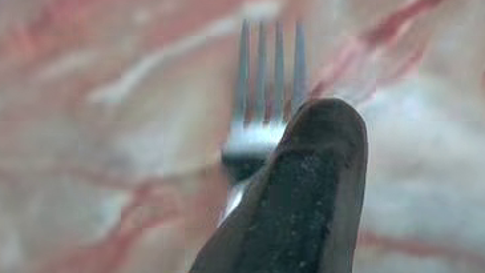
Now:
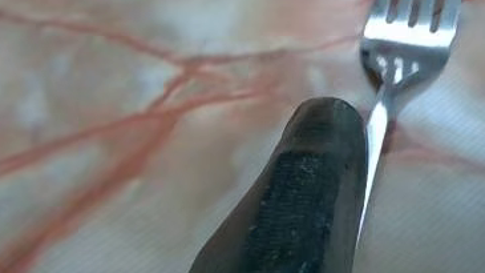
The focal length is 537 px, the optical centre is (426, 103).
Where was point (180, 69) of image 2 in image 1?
[133, 195]
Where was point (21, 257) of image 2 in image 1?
out of view
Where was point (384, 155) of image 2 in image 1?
hidden
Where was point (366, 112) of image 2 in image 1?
hidden
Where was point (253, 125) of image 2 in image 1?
[196, 237]
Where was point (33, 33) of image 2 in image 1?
[10, 184]
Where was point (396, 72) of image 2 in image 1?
hidden
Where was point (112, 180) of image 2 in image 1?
out of view
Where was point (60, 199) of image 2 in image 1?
out of view
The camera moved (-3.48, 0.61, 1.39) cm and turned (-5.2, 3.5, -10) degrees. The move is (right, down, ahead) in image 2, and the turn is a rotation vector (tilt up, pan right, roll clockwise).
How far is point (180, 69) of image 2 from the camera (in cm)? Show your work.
Same point in image 1: (133, 195)
Lens distortion: small
Without the rotation = (133, 195) rotated by (5.2, -3.5, 10) degrees = (84, 92)
Parallax in x = 84 - 180 = -96 px
Pixels from centre = 84 - 426 = -342 px
Depth = (focal length · move right - pixels from centre · move ahead) / parallax = (537 · (-3.48) - (-342) · 1.39) / (-96) = (-1868.76 - (-475.38)) / (-96) = -1393.38 / (-96) = 14.5 cm
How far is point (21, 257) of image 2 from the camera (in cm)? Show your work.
Same point in image 1: out of view, so can't triangulate
Depth ≈ 11.2 cm
